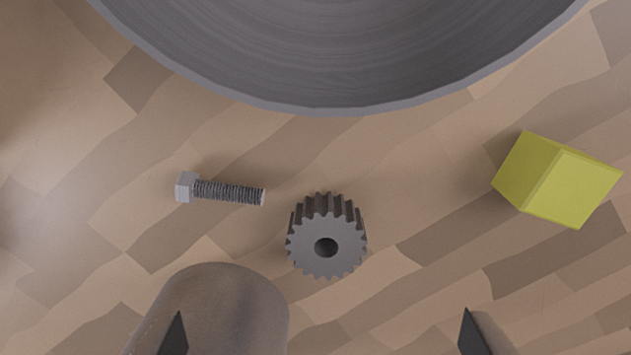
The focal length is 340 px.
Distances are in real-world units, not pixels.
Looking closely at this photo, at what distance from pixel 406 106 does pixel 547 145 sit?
80 millimetres

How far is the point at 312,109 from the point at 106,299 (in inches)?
7.76

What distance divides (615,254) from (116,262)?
0.957 feet

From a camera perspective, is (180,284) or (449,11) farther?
(180,284)

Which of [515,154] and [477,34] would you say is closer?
[477,34]

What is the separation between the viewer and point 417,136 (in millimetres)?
166

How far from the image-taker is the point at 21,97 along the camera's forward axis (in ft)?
0.54

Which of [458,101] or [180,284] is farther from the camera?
[180,284]

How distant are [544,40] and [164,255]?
22.5 centimetres

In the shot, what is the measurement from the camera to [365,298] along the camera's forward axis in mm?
209

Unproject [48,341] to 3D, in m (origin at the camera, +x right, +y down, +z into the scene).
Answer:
(-0.185, 0.114, 0.232)

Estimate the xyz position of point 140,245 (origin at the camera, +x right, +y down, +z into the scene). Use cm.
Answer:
(-10.3, 4.0, 19.7)

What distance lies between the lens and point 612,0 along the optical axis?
0.14m

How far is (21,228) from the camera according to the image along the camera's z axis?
0.639 ft

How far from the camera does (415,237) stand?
19.0 cm

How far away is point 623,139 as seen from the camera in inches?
6.46

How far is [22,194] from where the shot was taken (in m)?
0.19

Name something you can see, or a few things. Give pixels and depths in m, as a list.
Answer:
- bolt (215, 190): 0.169 m
- block (553, 180): 0.141 m
- gear (325, 226): 0.162 m
